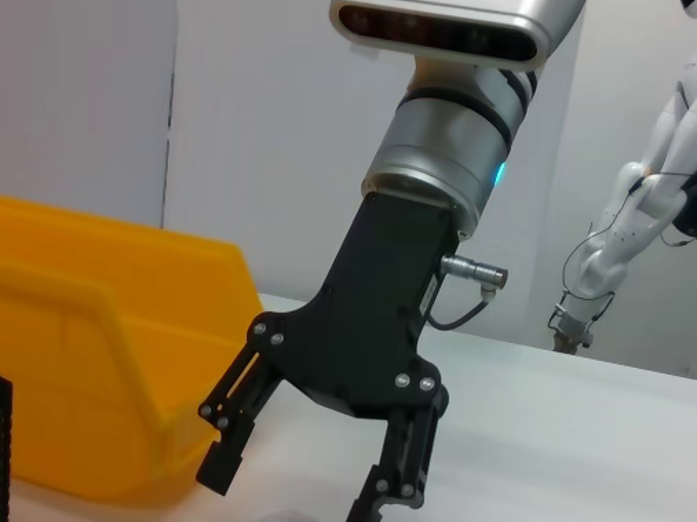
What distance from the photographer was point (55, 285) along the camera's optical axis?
0.397m

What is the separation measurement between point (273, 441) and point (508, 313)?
16.28 inches

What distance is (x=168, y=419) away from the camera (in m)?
0.399

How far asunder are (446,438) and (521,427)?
0.070 meters

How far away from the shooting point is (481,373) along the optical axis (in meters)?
0.719

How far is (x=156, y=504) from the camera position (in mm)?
437

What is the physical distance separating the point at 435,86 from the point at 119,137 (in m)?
0.487

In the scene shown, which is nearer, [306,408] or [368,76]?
[306,408]

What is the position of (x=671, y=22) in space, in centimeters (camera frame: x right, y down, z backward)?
(87.0, -64.2, -231.5)

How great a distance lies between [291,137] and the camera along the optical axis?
0.871m

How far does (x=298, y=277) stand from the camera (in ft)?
2.950

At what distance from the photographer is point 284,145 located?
873mm

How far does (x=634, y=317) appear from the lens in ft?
7.653

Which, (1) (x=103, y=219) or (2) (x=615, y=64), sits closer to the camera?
(1) (x=103, y=219)

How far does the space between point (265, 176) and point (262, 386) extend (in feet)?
1.818

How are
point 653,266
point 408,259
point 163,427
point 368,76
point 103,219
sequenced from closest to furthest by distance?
point 408,259 → point 163,427 → point 103,219 → point 368,76 → point 653,266

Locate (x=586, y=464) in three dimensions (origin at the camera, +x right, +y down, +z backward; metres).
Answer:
(0.159, 0.137, -0.562)

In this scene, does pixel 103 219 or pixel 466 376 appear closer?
pixel 103 219

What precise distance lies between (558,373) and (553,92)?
276mm

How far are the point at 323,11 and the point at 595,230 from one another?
1.402 meters

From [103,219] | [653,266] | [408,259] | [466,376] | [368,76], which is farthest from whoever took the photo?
[653,266]

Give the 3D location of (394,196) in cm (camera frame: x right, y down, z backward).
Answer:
(2.0, -2.8, -36.4)

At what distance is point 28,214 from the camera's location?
55.2cm
